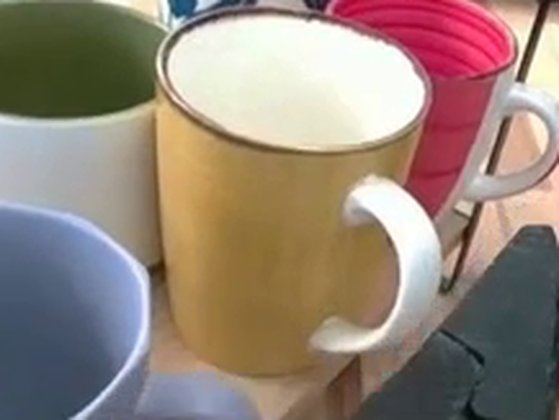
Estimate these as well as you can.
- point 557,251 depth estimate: 91 millimetres
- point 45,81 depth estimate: 383 millimetres
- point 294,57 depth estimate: 320 millimetres
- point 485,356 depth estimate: 69 millimetres
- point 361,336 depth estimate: 306 millimetres
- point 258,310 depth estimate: 316 millimetres
